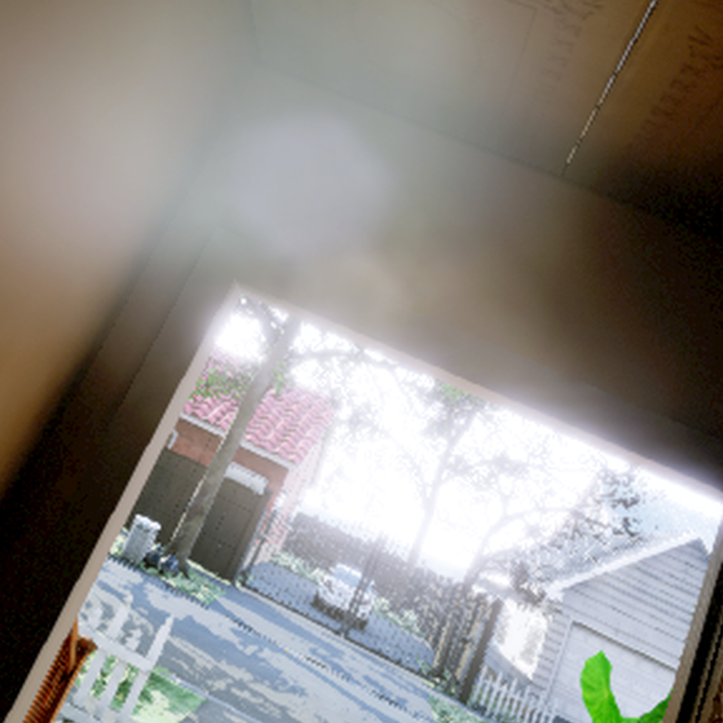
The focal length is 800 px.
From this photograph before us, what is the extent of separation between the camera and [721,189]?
6.88 ft

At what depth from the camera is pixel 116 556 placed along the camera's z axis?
18647 millimetres

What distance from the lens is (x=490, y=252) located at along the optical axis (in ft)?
7.60

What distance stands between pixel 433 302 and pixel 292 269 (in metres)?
0.41

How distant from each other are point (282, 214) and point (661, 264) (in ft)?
3.61

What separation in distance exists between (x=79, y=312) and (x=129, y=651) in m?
6.02

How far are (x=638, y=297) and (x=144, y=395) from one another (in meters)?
1.41

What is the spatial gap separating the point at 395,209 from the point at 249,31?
0.68 metres

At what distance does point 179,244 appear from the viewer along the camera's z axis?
232cm

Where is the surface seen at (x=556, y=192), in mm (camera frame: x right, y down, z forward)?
(574, -513, 2353)

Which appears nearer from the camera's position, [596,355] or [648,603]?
[596,355]

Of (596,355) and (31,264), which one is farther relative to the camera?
(596,355)

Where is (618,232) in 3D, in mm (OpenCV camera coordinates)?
(743, -388, 2327)

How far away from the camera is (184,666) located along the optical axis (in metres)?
12.2

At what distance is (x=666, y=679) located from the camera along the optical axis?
23.9 meters

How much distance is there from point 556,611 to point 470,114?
77.7 feet

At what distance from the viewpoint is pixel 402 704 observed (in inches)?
717

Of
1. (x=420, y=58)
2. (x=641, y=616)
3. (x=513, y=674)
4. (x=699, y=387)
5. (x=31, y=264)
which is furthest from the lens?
(x=513, y=674)

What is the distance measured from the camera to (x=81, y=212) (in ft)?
5.92

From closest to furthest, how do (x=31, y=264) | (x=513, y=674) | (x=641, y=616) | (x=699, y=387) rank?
(x=31, y=264) → (x=699, y=387) → (x=641, y=616) → (x=513, y=674)

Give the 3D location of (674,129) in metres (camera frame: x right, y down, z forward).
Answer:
(0.76, -0.58, 1.94)

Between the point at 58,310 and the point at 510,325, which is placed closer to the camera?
the point at 58,310

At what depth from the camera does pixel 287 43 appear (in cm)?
228
